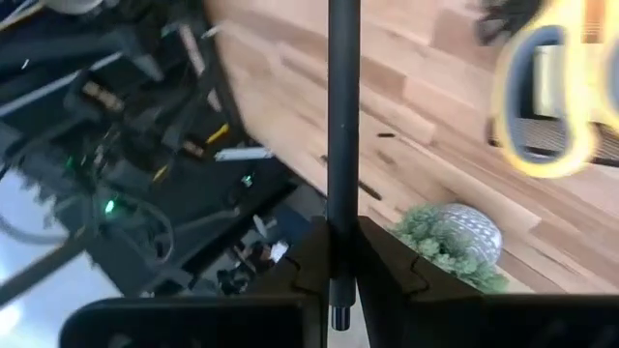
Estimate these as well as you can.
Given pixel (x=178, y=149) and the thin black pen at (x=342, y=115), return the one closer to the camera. The thin black pen at (x=342, y=115).
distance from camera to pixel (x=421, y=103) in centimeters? 35.5 cm.
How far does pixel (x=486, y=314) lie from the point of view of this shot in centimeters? 3.5 cm.
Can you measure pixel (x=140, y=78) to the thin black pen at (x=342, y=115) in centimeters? 41.2 cm.
